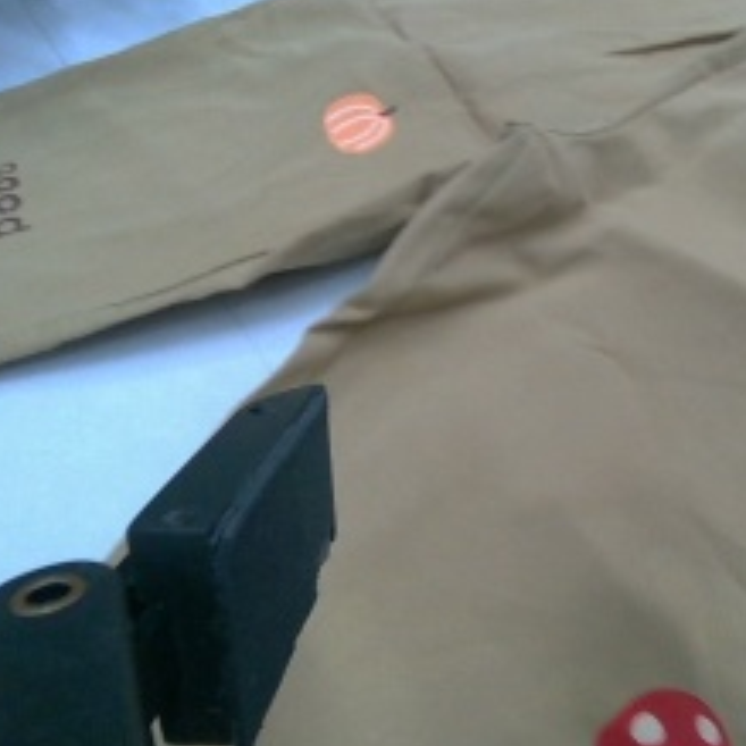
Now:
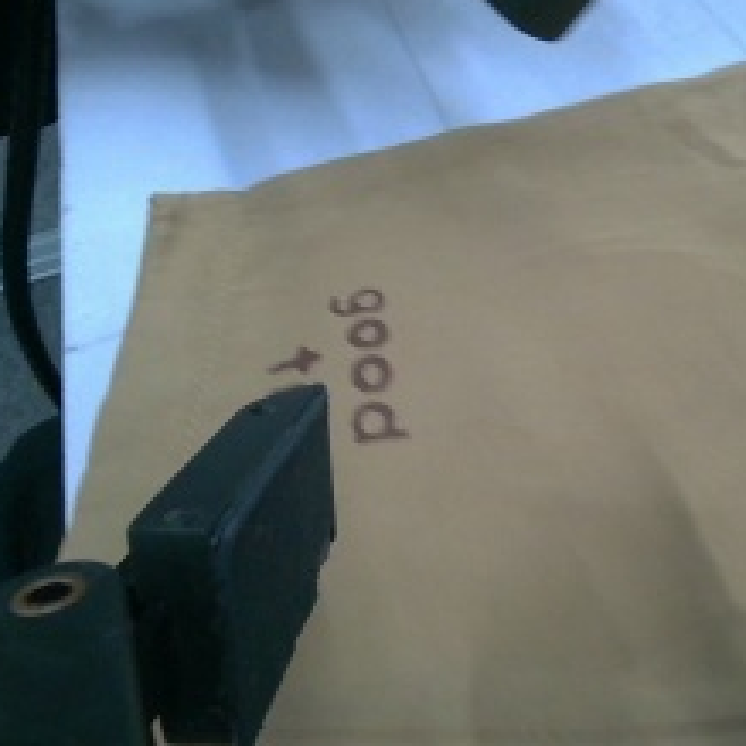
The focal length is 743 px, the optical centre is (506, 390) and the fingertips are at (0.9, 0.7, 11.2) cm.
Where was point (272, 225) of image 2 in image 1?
out of view
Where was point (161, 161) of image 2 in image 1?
out of view
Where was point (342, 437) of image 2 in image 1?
out of view
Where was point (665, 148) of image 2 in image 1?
[213, 55]
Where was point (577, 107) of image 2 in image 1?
[151, 41]
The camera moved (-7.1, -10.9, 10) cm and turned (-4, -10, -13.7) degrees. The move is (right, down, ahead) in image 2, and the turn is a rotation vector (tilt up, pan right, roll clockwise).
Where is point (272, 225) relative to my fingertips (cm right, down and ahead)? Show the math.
In image 1: out of view, so can't triangulate
Depth ≈ 18.9 cm
Right of the camera = (x − centre x) × depth / focal length = (272 − 506) × 18.9 / 743 = -6.0 cm
Down from the camera = (y − centre y) × depth / focal length = (225 − 390) × 18.9 / 743 = -4.2 cm
Offset = (right, down, depth) − fingertips = (-6.0, -4.2, 18.9) − (0.9, 0.7, 11.2) = (-6.9, -4.9, 7.7) cm
If I closed now, would that point be between the fingertips? no
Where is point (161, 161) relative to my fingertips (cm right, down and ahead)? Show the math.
In image 1: out of view, so can't triangulate
Depth ≈ 20.5 cm
Right of the camera = (x − centre x) × depth / focal length = (161 − 506) × 20.5 / 743 = -9.5 cm
Down from the camera = (y − centre y) × depth / focal length = (161 − 390) × 20.5 / 743 = -6.3 cm
Offset = (right, down, depth) − fingertips = (-9.5, -6.3, 20.5) − (0.9, 0.7, 11.2) = (-10.4, -7.0, 9.3) cm
If I closed now, would that point be between the fingertips? no
